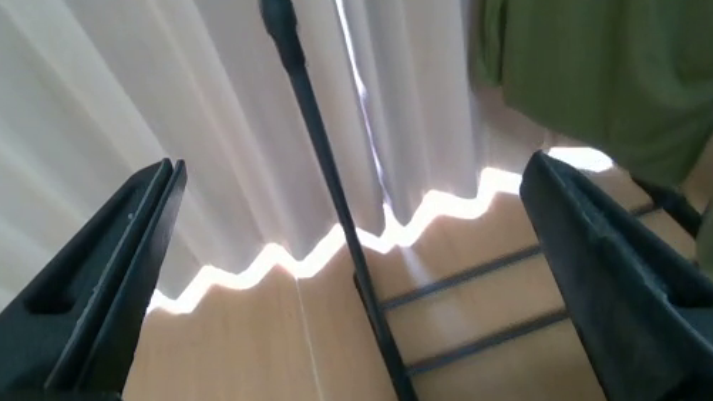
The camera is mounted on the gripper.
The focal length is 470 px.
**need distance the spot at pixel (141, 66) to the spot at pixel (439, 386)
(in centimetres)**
I'd say 73.2 cm.

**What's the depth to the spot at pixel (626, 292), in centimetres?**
Looks like 10.8 cm.

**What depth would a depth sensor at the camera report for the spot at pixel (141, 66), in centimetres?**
About 59.2 cm from the camera.

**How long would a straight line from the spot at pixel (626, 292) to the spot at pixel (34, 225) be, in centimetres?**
They're about 85.6 cm apart.

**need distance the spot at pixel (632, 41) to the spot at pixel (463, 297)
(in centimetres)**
My estimate is 57.1 cm.

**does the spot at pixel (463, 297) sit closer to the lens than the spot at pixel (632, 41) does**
No

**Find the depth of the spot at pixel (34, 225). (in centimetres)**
72.5 cm or so.

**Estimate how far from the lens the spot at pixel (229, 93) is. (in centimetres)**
Approximately 65.6 cm.

